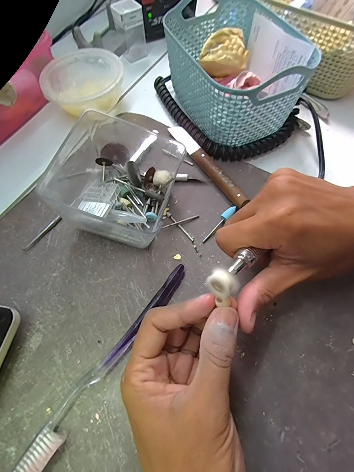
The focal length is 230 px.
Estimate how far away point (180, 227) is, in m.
0.237
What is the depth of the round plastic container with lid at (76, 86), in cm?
30.3
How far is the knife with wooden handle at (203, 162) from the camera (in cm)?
26.2
